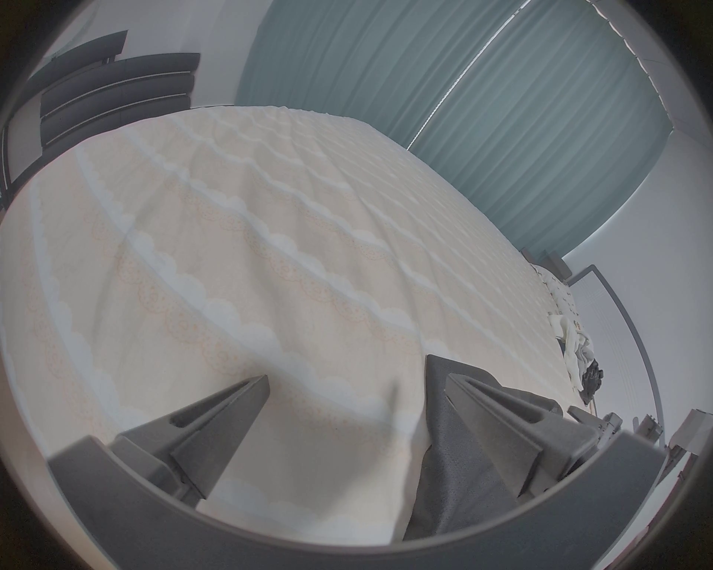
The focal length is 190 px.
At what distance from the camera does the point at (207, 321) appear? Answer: It's 9.0 cm away.
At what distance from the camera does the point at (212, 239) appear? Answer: It's 11.5 cm away.
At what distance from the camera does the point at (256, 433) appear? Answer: It's 7.4 cm away.
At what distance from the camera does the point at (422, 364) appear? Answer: It's 14.7 cm away.
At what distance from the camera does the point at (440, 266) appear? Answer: It's 26.2 cm away.
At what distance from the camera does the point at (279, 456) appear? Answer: It's 7.2 cm away.
